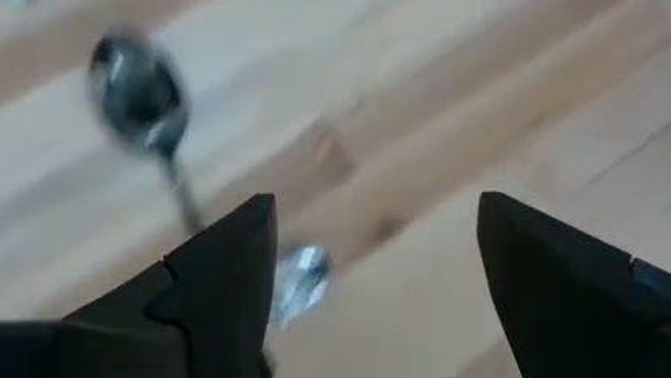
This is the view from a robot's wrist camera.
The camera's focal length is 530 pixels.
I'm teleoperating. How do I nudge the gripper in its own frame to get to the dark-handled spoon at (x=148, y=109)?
Left by 105 mm, down by 31 mm, forward by 165 mm

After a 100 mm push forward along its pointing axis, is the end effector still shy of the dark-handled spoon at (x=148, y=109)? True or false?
True

